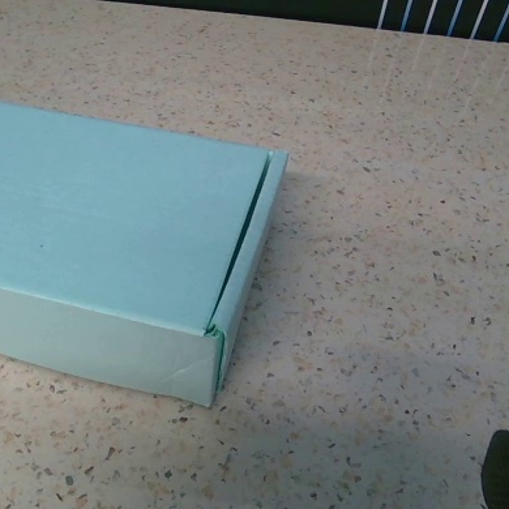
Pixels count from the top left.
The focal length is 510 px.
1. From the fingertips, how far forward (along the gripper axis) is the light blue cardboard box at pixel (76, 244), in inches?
Approx. 3.9 inches
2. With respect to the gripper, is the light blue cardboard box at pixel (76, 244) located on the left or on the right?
Left
